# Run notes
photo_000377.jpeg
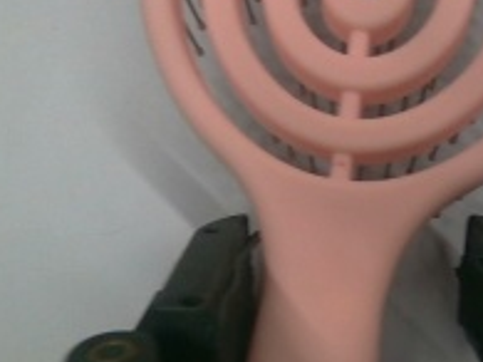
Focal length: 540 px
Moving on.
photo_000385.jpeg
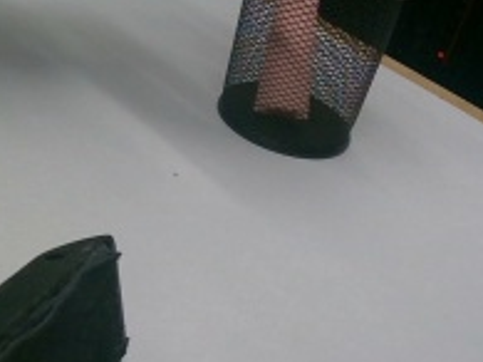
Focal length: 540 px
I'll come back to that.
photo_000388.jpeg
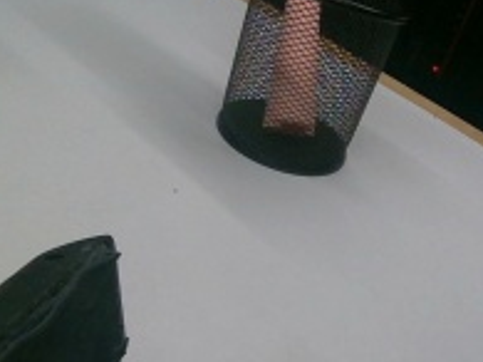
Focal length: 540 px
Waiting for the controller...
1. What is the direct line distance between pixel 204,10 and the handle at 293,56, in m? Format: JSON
{"value_m": 0.269}
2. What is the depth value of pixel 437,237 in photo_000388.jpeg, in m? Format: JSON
{"value_m": 0.292}
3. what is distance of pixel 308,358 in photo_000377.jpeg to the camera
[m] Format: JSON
{"value_m": 0.070}
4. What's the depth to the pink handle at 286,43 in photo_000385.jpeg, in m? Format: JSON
{"value_m": 0.276}
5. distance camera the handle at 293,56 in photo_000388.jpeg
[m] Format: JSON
{"value_m": 0.280}
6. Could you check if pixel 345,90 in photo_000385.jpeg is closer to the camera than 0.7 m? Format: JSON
{"value": true}
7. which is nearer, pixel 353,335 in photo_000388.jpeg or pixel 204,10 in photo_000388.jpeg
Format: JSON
{"value": "pixel 353,335 in photo_000388.jpeg"}
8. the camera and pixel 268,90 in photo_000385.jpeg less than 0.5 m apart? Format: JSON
{"value": true}
